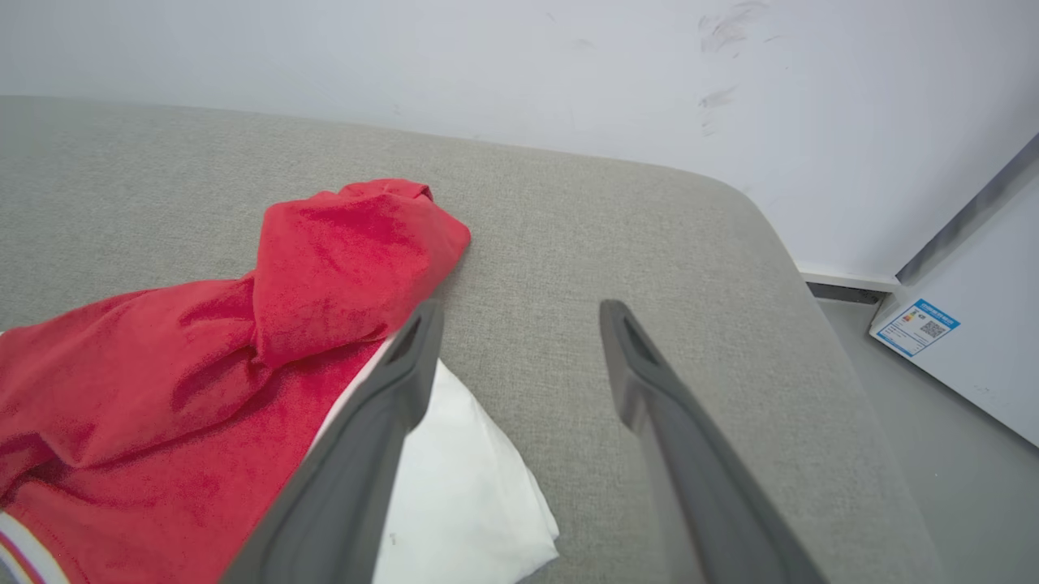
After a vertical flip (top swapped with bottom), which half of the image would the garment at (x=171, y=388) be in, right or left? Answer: Left
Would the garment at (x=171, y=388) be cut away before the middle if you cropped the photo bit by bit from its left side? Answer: Yes
